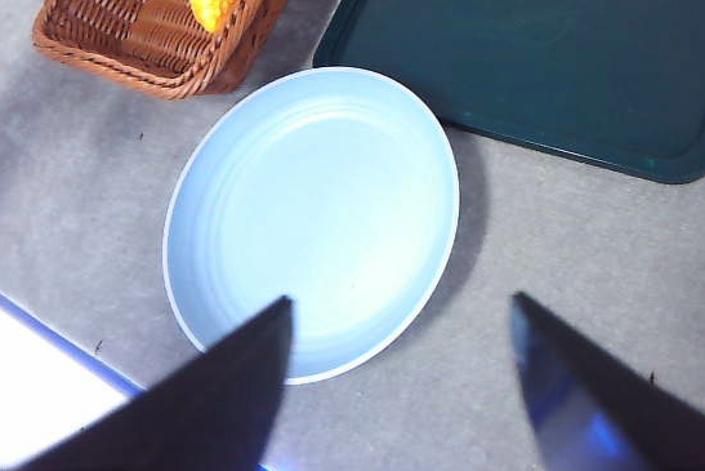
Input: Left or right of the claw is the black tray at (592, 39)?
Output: Should be right.
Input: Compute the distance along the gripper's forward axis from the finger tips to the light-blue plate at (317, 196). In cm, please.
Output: Close to 24.3 cm.
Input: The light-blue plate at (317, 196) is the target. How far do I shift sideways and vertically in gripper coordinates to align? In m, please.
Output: The gripper should go 0.055 m to the left and 0.080 m down.
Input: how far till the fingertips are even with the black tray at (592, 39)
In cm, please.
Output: 24.9 cm or so.
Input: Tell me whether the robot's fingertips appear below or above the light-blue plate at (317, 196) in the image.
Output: The robot's fingertips appear below the light-blue plate at (317, 196) in the image.
